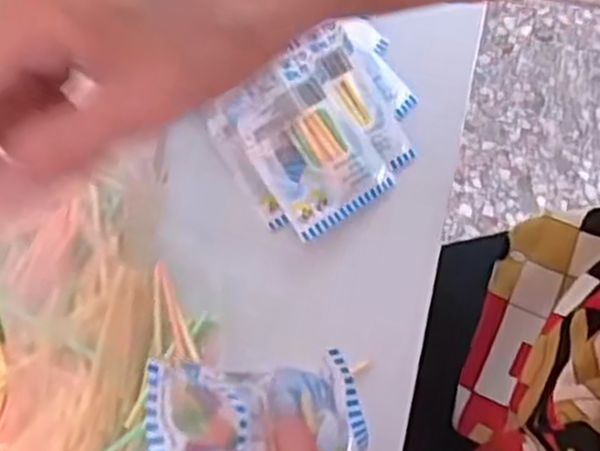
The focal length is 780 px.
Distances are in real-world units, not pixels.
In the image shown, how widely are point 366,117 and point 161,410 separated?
0.811ft

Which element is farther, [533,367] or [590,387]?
[533,367]

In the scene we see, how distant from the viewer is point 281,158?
1.433 ft

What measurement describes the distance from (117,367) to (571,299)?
26.3cm

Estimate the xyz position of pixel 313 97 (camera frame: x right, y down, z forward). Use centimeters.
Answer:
(0.8, -7.3, 44.1)

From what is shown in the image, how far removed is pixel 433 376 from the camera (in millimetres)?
628

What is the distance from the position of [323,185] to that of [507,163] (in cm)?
80.9

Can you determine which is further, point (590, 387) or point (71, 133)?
point (590, 387)

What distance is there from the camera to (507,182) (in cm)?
117.0

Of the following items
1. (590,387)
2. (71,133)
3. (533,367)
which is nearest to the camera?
(71,133)

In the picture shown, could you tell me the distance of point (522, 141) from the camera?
119.8cm

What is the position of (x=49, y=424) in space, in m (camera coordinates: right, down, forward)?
(-0.115, 0.091, 0.373)

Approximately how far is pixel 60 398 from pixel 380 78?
24.7 centimetres

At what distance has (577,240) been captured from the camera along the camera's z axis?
19.59 inches

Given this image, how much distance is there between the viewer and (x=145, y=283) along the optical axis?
1.346ft

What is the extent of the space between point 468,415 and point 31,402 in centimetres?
27.7

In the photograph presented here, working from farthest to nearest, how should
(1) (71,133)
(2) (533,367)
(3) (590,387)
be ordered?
(2) (533,367)
(3) (590,387)
(1) (71,133)

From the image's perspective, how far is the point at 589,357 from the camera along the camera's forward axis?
1.263 feet

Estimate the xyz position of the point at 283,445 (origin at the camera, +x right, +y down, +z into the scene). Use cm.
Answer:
(-0.5, 7.5, 27.7)

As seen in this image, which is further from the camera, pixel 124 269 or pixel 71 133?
pixel 124 269

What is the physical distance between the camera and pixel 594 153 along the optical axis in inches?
47.19

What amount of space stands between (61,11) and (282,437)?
0.158m

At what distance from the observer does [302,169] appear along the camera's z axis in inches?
17.30
